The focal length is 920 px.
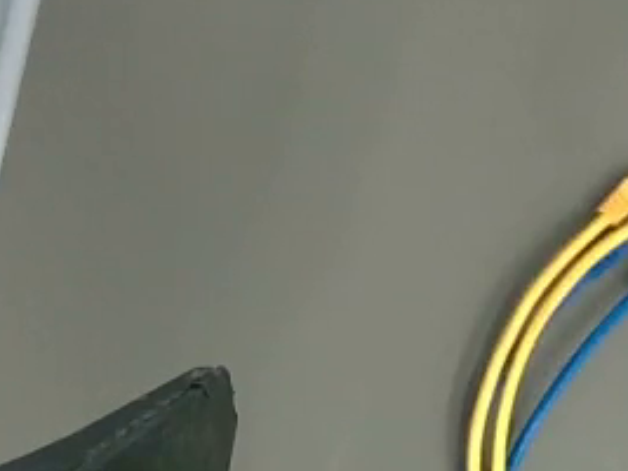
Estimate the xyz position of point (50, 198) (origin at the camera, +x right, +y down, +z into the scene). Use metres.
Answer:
(-0.104, -0.014, 0.398)

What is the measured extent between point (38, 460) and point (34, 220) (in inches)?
11.86

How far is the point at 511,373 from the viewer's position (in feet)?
1.361

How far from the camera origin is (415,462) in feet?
1.385

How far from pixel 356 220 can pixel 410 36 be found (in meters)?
0.085

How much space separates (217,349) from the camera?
0.409 metres

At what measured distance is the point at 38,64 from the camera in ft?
1.298

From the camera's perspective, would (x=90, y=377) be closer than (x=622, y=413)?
Yes

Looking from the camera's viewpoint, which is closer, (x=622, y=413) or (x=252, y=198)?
(x=252, y=198)

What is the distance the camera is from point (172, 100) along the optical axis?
15.84 inches

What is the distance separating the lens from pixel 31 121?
0.396 meters

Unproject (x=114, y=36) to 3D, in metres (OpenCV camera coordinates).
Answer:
(-0.079, -0.081, 0.399)

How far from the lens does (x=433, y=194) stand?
16.44 inches

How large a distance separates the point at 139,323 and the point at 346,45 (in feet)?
0.486

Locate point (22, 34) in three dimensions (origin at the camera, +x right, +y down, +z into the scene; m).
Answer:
(-0.114, -0.080, 0.396)

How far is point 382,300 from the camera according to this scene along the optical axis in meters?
0.417

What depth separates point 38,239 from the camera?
0.398 metres

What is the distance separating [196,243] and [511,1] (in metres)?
0.179

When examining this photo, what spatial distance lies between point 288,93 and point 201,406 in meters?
0.283

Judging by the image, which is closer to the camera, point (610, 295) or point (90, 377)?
point (90, 377)

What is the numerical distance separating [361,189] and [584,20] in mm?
134
